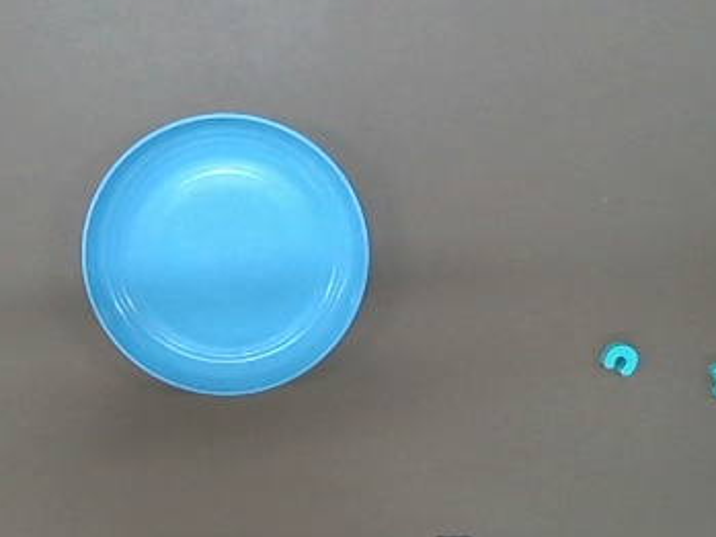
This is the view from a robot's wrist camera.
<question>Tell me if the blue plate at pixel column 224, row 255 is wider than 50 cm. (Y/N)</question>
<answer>N</answer>
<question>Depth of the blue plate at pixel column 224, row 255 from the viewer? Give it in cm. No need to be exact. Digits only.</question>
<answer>57</answer>
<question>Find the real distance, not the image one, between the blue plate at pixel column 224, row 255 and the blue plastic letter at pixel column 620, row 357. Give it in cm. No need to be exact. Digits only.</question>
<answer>31</answer>
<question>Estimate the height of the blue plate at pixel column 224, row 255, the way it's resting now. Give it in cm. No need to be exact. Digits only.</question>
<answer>2</answer>
